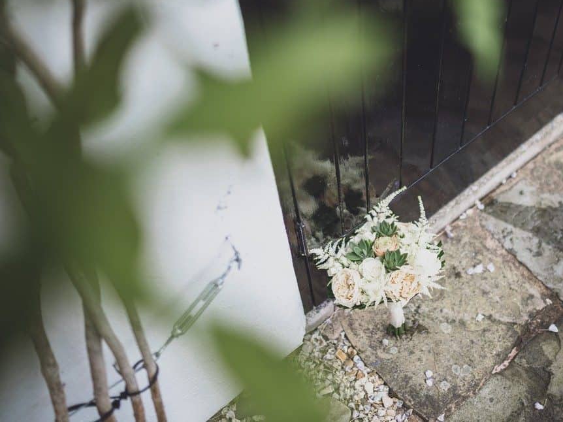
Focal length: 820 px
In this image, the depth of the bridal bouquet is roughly 6 ft.
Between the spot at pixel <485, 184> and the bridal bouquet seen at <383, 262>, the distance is 2 ft.
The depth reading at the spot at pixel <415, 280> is 6 ft.
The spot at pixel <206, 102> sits 2 ft from the camera.
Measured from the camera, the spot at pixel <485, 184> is 8 ft away.
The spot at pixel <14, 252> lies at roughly 2 ft from the camera.
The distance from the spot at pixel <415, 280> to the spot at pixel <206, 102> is 4 ft.
